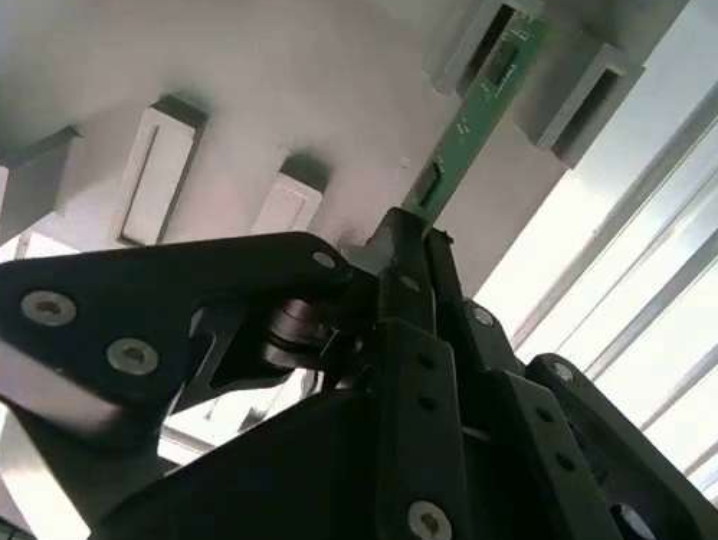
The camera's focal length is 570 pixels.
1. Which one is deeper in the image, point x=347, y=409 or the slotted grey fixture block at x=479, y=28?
the slotted grey fixture block at x=479, y=28
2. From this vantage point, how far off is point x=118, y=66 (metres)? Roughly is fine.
~0.19 metres
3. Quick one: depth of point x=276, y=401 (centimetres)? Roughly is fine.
~27 centimetres
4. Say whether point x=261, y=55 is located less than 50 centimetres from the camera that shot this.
yes
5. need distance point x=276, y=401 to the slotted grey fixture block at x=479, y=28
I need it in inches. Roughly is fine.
~7 inches
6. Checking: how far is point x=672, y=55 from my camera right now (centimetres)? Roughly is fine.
~19 centimetres
